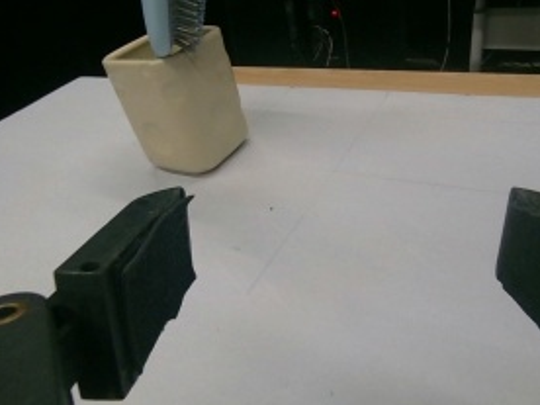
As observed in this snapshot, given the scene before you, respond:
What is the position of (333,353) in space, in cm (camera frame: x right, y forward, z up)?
(3.4, 22.2, -7.9)

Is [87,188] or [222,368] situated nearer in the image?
[222,368]

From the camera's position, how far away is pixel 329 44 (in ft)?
6.528

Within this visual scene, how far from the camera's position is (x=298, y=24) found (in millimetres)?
1916

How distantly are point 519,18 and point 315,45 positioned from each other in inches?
34.57

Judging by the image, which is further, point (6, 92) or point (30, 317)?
point (6, 92)

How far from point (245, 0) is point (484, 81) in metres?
1.512

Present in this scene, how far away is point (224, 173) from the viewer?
0.384 metres

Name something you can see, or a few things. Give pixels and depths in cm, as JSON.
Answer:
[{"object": "cream square cup", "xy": [179, 102], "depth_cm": 34.1}, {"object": "light blue hairbrush", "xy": [173, 2], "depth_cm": 29.3}]

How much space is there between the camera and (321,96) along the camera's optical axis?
0.468 metres

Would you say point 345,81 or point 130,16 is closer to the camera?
point 345,81

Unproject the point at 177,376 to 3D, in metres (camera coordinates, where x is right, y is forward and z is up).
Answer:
(-0.049, 0.234, -0.094)

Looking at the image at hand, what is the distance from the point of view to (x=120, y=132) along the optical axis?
50.4 cm

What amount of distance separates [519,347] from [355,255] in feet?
0.349

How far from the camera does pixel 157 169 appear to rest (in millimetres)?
418

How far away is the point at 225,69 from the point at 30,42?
1.186m

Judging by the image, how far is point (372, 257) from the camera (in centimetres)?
26.7

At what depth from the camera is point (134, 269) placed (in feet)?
0.243
